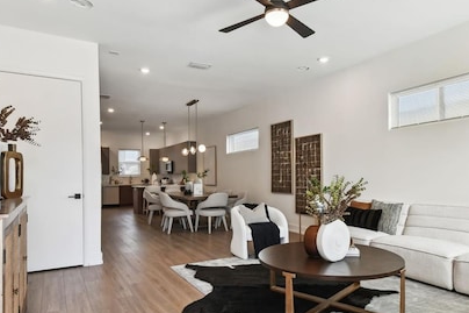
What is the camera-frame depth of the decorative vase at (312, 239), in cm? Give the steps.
Opposite edges: (313, 224), (312, 257)
True size parallel to the image plane ≈ 28.6 cm
Apparent size = sqrt((313 - 312)^2 + (257 - 224)^2) = 33 px
Focal length ≈ 340 px
Distance from the camera = focal length * true size / apparent size = 340 * 28.6 / 33 = 294.7 cm
